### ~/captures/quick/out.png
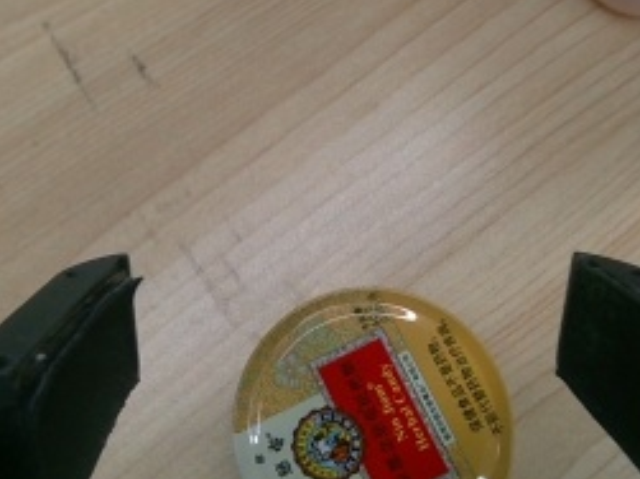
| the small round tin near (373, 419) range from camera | 5 inches |
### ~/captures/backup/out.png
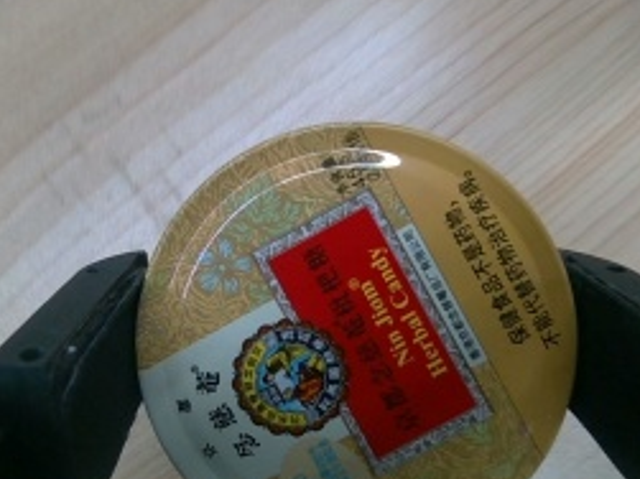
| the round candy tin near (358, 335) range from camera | 3 inches |
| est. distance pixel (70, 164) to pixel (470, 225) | 5 inches |
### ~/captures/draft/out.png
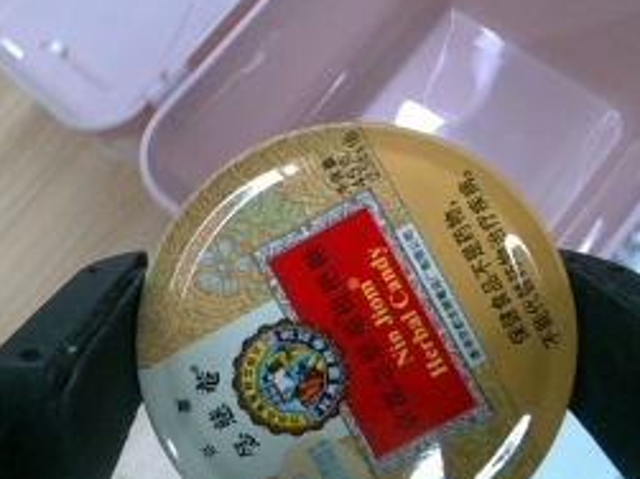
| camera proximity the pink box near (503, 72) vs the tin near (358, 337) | The tin |
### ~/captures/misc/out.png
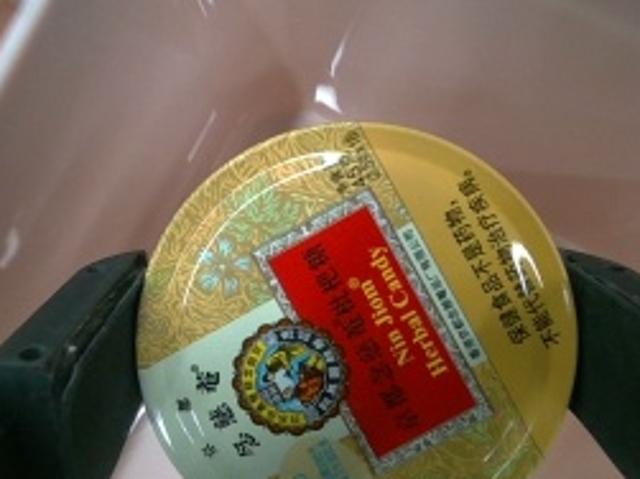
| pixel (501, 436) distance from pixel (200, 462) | 2 inches |
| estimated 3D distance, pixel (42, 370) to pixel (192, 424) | 1 inch |
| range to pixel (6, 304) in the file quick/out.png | 7 inches |
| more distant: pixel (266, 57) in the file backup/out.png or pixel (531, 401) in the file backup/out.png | Pixel (266, 57) in the file backup/out.png |
